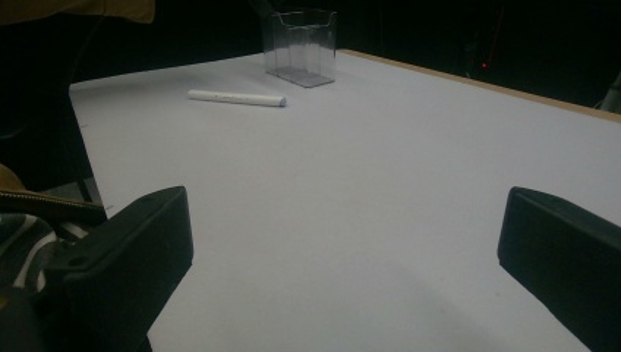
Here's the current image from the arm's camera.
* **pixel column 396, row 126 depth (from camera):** 0.369 meters
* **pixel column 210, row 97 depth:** 0.437 meters
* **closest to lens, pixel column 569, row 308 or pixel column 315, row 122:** pixel column 569, row 308
